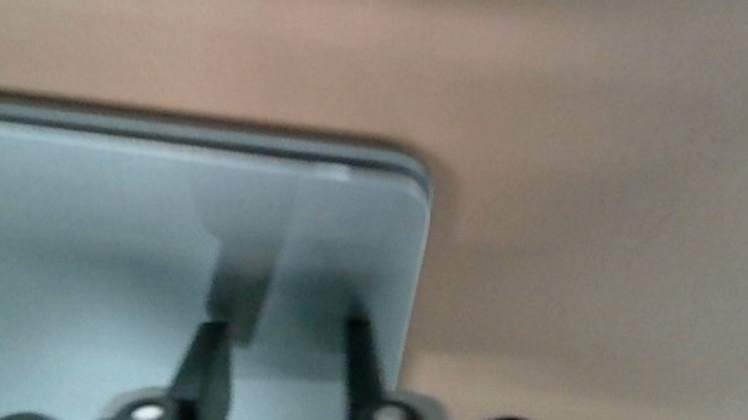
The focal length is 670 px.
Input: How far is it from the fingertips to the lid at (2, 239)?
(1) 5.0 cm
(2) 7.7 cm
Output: 2
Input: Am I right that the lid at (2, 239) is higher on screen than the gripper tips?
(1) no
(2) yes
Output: 2
